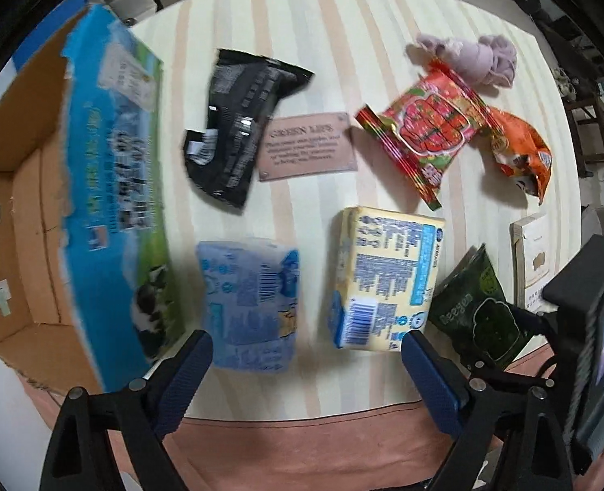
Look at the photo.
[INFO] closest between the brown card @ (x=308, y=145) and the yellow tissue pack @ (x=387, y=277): the yellow tissue pack
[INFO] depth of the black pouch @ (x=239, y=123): 0.175 m
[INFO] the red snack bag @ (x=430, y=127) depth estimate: 0.161 m
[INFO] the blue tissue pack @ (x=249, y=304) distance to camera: 0.170 m
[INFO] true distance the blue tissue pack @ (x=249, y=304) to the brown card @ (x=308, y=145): 0.130 m
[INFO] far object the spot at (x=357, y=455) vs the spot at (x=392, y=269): the spot at (x=357, y=455)
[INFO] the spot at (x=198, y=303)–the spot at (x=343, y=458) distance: 0.245 m
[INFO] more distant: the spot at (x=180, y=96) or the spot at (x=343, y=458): the spot at (x=343, y=458)
